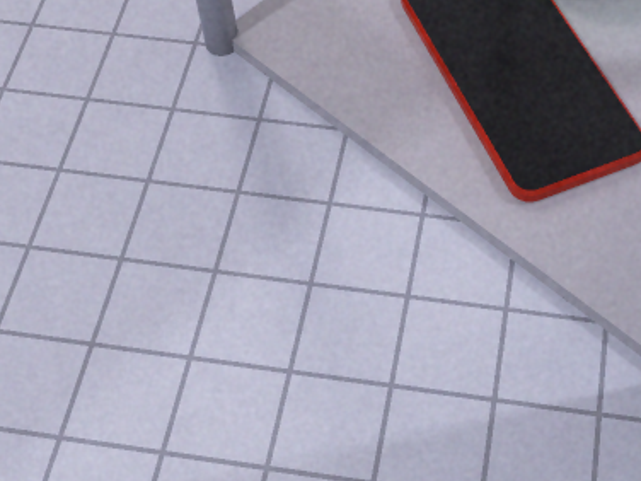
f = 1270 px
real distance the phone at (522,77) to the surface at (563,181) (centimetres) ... 6.5
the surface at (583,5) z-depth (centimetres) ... 64.9
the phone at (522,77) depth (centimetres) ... 61.6
